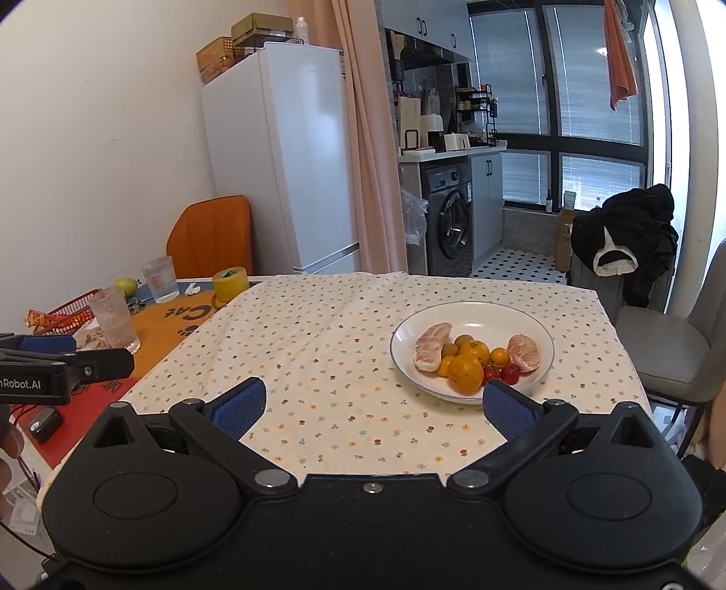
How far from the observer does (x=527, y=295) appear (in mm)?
573

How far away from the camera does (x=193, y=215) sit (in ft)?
4.247

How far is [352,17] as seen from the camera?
1.066 metres

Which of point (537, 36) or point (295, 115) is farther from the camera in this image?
point (537, 36)

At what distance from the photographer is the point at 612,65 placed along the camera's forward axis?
1.244 meters

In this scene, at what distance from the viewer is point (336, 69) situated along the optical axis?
3.711 feet

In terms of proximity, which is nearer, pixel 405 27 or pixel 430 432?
pixel 430 432

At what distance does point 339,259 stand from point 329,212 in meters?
0.203

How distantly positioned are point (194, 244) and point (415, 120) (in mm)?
1340

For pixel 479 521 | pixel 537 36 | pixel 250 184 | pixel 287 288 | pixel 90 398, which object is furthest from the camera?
pixel 537 36

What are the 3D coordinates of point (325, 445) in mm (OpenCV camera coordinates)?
(-50, 152, 328)

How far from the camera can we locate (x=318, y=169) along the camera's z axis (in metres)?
1.193

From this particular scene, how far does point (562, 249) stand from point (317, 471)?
253.6cm

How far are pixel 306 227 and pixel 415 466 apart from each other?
105.1cm

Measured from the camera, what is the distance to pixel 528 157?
2497 mm

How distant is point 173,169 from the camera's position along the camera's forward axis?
4.016 feet

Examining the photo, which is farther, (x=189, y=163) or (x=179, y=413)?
(x=189, y=163)

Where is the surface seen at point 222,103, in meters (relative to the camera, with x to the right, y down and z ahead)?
(-0.617, -0.805, 1.117)

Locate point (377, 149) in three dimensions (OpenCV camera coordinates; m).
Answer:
(0.019, -0.634, 1.329)

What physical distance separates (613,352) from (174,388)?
639mm

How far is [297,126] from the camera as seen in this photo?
3.520 ft

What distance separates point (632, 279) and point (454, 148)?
139.8cm

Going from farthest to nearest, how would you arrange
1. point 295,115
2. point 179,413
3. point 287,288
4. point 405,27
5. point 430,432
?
1. point 405,27
2. point 295,115
3. point 287,288
4. point 430,432
5. point 179,413
